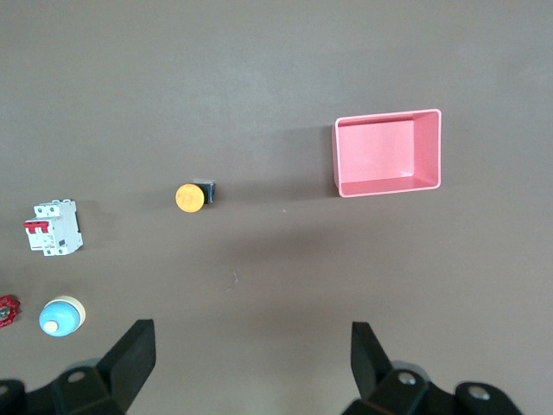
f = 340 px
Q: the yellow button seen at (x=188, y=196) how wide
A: 3.8 centimetres
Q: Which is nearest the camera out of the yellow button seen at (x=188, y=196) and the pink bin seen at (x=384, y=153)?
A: the yellow button
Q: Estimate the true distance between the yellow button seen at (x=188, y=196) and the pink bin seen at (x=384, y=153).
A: 30.6 centimetres
